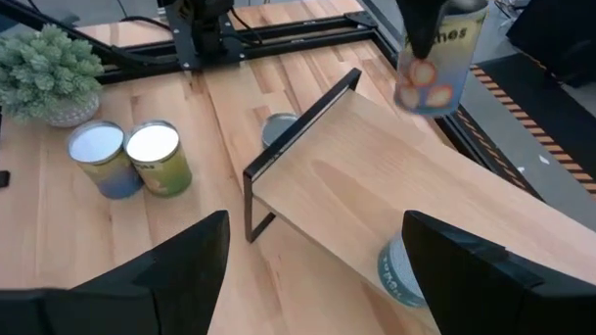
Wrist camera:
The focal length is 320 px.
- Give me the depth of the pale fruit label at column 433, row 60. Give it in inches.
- 11.3 in
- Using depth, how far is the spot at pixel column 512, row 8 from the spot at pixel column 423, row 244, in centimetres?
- 318.4 cm
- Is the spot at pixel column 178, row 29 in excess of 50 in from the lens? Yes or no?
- No
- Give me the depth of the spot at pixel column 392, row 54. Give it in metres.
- 0.680 m
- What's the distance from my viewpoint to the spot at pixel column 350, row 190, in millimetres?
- 332 mm
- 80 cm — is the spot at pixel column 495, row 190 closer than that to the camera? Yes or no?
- Yes
